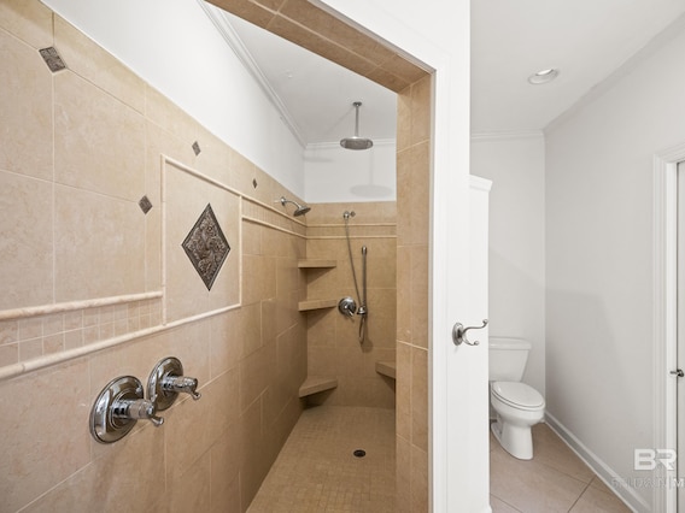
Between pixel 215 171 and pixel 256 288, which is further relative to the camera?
pixel 256 288

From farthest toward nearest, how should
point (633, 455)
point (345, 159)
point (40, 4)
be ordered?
point (345, 159)
point (633, 455)
point (40, 4)

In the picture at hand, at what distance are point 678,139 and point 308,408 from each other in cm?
317

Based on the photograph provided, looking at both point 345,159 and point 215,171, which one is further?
point 345,159

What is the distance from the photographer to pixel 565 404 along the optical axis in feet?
7.25

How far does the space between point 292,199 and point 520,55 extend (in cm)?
182

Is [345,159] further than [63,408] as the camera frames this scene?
Yes

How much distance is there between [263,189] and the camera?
1.81 m

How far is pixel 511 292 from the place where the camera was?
8.33ft

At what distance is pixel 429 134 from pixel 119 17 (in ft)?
3.25

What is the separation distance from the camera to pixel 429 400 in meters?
0.95

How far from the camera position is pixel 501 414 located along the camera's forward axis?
2008 millimetres

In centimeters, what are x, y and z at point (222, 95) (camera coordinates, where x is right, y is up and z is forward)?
(-57, 76, 135)

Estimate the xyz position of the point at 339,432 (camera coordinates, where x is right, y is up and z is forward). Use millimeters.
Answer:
(-23, -1459, 2328)

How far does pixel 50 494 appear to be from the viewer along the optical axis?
0.64 meters

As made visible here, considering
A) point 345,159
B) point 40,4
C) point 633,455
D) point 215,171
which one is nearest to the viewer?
point 40,4

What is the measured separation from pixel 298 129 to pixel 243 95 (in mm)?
974

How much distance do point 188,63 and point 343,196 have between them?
182 centimetres

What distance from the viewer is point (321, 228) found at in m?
2.84

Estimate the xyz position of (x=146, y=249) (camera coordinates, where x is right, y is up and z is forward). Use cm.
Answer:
(-62, 2, 91)

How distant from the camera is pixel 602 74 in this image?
1785 millimetres

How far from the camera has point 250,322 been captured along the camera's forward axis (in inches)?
63.1

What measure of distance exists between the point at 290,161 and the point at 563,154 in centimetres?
226
